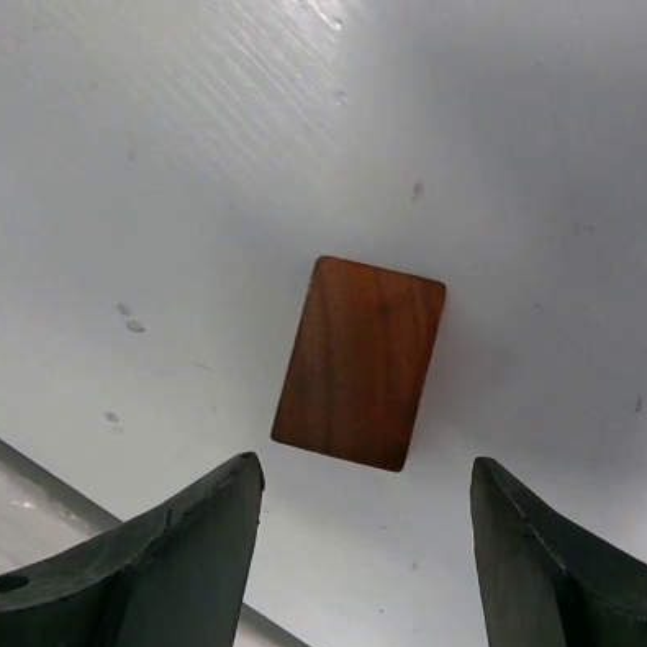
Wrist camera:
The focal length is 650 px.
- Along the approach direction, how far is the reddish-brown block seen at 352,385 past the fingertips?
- 9 mm.
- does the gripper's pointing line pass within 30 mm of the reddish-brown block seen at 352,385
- Yes.
